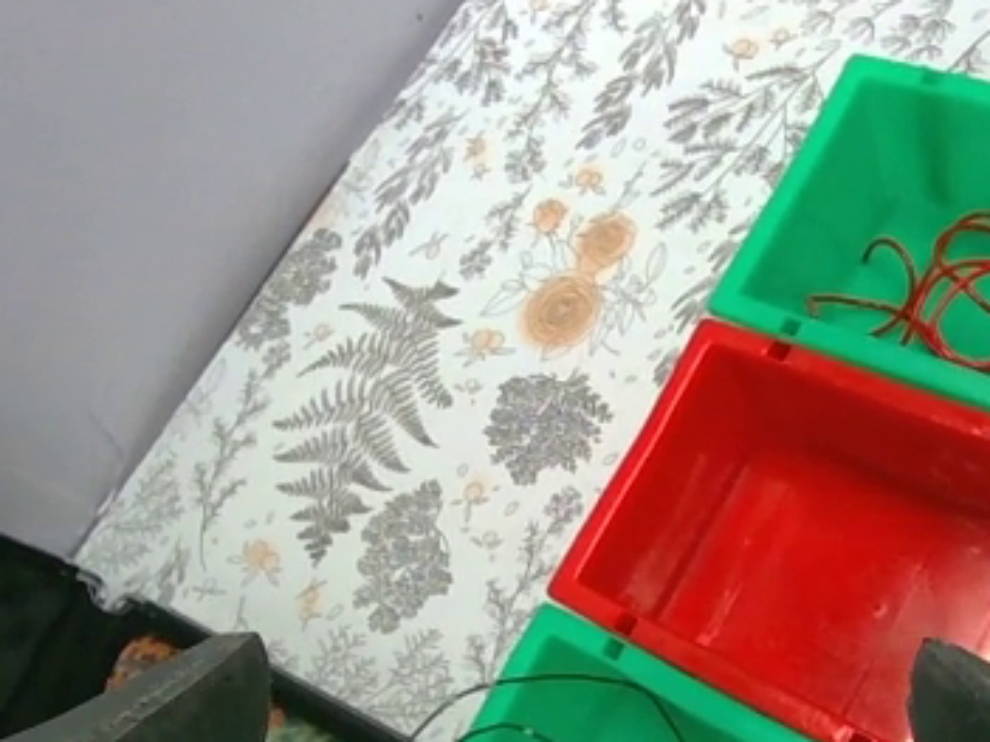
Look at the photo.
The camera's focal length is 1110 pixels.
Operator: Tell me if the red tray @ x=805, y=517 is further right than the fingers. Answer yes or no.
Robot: Yes
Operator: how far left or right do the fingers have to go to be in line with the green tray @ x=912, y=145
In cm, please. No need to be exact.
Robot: 12 centimetres to the right
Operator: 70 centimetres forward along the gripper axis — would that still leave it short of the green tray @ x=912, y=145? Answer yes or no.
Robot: No
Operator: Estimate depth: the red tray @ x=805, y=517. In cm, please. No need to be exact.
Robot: 45 centimetres
